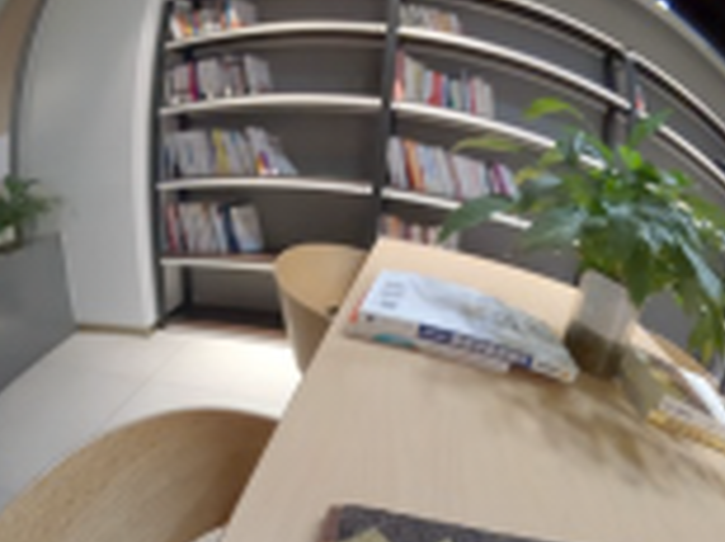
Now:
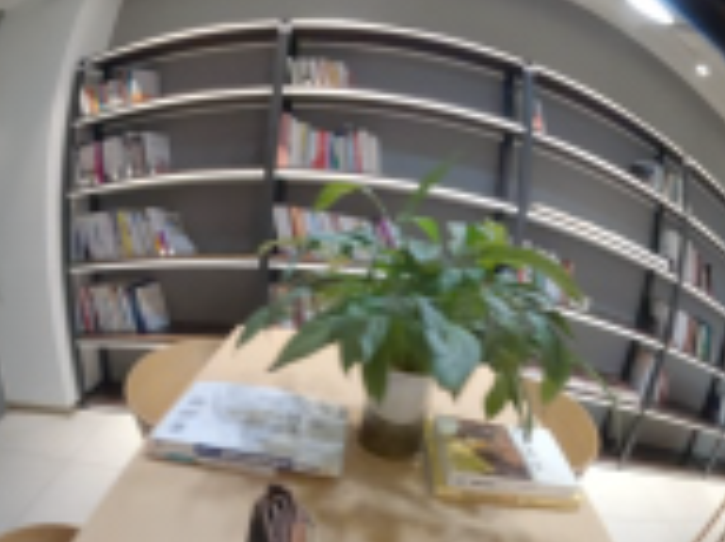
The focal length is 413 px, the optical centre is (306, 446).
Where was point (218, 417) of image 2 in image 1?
[429, 302]
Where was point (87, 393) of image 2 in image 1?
[167, 314]
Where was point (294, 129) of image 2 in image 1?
[408, 67]
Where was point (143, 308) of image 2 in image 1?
[237, 228]
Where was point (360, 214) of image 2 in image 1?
[475, 156]
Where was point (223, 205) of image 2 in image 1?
[328, 132]
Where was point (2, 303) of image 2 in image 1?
[77, 219]
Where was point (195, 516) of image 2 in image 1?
[441, 403]
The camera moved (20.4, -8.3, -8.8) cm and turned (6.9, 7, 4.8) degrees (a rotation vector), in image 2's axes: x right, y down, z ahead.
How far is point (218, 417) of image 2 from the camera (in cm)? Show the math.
Same point in image 1: (429, 302)
Lens distortion: too large to triangulate
Depth ≈ 58.3 cm
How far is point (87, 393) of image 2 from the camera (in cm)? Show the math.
Same point in image 1: (167, 314)
Lens distortion: too large to triangulate
Depth ≈ 217.9 cm
